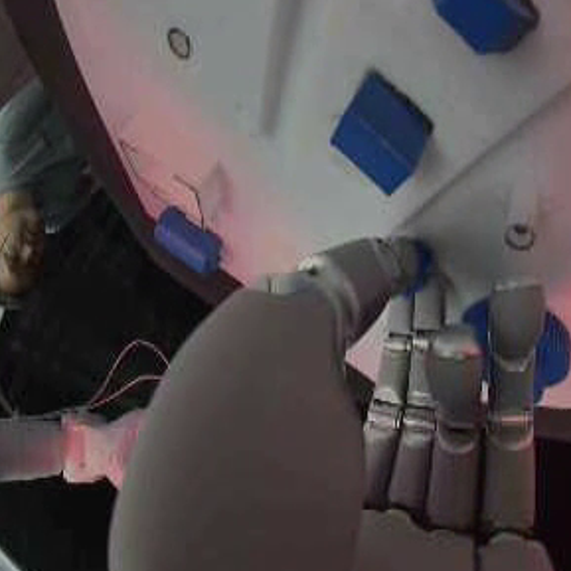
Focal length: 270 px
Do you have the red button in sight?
No.

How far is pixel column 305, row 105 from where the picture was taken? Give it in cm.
9.4 cm.

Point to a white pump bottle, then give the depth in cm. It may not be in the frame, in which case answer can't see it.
can't see it

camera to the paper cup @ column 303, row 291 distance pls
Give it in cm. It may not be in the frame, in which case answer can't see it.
can't see it

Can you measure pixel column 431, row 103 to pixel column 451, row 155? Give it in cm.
1.4 cm.

